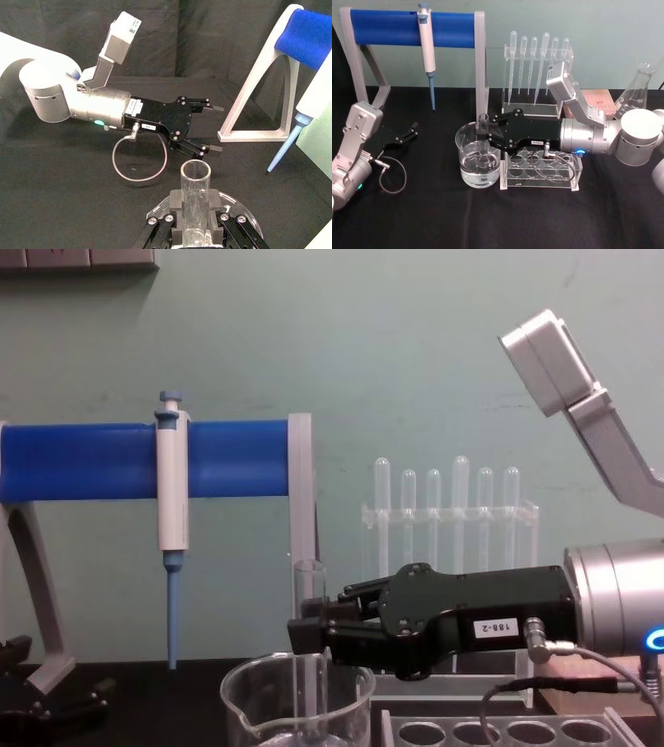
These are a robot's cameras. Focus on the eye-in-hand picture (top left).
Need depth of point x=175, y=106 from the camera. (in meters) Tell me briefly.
From the viewpoint of this photo, point x=175, y=106 is 0.378 meters away.
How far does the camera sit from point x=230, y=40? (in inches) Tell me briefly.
Point x=230, y=40 appears at a camera distance of 30.2 inches.
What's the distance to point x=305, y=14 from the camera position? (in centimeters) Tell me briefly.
Looking through the camera, point x=305, y=14 is about 36.3 centimeters away.
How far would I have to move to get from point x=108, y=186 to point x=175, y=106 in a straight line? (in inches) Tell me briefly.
The vector from point x=108, y=186 to point x=175, y=106 has a length of 6.5 inches.
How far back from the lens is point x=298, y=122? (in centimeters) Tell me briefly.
The camera is separated from point x=298, y=122 by 30.8 centimeters.
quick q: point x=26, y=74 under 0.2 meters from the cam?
No.
